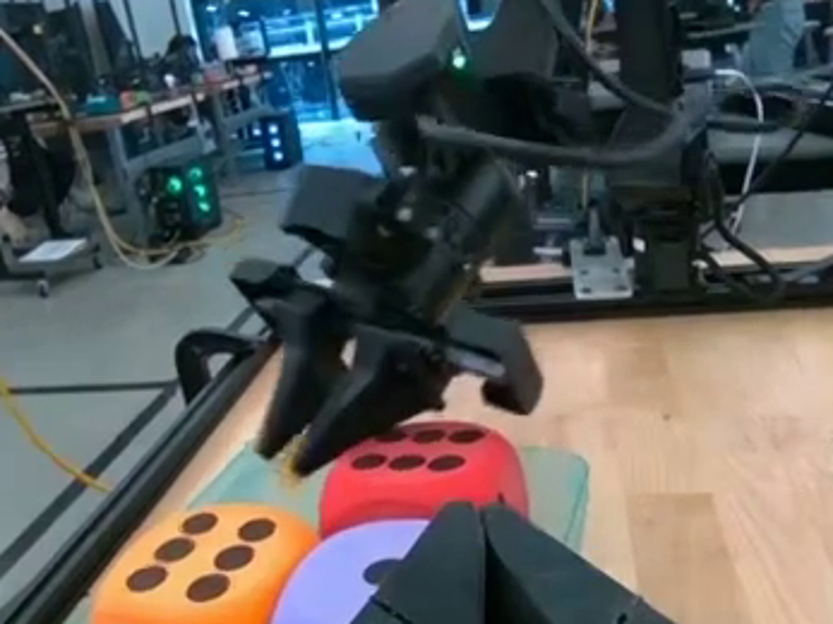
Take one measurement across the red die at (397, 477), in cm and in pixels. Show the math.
Physical size ≈ 9.3 cm
Endpoints: (323, 487), (523, 461)
Apparent size = √((523 - 323)² + (487 - 461)²) = 202 px
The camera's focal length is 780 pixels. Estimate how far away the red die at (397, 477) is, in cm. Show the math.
Distance = focal length · physical size / apparent size = 780 · 9.3 / 202 = 35.9 cm
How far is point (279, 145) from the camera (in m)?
5.41
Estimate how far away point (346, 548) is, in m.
0.29
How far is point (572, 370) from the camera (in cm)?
61.0
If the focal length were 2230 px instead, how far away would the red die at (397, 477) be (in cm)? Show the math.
Distance = focal length · physical size / apparent size = 2230 · 9.3 / 202 = 102.7 cm
